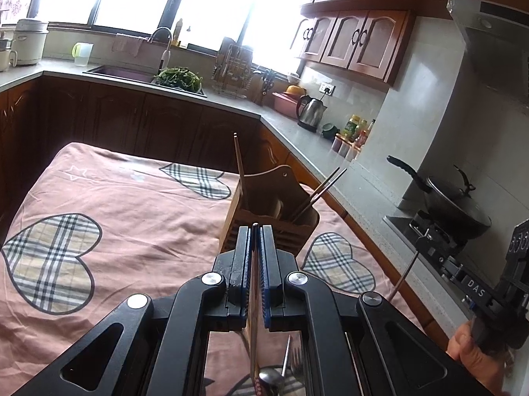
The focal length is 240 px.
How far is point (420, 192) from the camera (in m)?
0.857
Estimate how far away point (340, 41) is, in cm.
129.7
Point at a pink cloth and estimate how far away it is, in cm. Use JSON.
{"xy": [150, 232], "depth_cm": 40.7}
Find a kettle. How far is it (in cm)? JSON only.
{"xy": [310, 115], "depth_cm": 162.0}
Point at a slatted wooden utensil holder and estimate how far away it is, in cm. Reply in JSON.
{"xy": [275, 194], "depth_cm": 44.0}
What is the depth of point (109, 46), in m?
1.422
